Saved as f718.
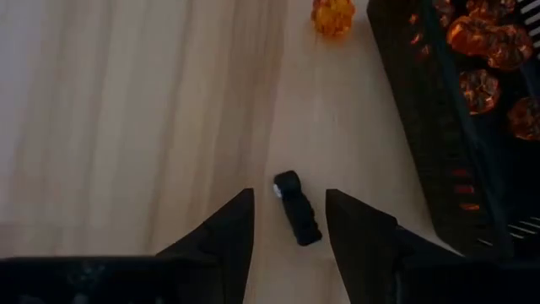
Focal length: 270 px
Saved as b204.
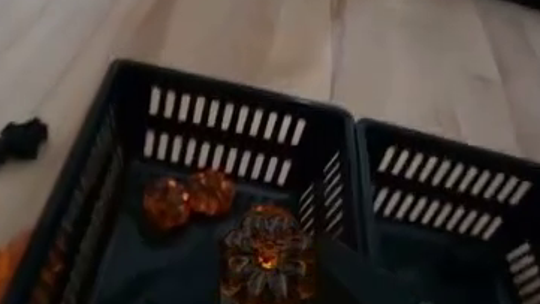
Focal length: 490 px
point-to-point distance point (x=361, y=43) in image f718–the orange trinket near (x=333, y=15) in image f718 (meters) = 0.023
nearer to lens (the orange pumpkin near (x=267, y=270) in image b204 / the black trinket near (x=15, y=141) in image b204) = orange pumpkin
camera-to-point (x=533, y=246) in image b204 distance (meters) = 0.244
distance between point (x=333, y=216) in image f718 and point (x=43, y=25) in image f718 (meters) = 0.167
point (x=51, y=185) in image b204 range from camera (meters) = 0.225
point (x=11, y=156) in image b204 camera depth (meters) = 0.231
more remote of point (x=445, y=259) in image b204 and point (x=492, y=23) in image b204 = point (x=492, y=23) in image b204
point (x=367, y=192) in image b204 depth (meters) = 0.194
